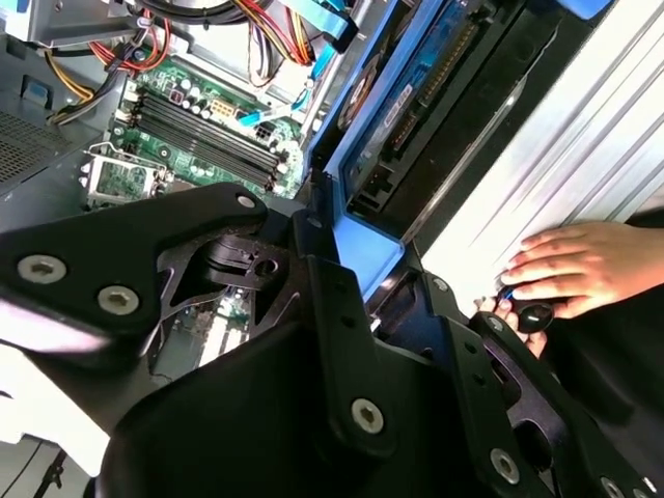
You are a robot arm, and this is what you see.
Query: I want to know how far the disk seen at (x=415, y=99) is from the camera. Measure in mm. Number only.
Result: 122
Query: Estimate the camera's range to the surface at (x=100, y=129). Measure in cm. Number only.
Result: 38.4
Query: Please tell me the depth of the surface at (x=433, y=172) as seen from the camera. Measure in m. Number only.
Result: 0.131
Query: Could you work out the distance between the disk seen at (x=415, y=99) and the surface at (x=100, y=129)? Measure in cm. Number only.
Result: 36.4
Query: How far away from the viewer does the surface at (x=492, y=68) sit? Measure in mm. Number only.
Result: 115
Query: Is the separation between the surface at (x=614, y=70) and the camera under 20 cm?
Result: No
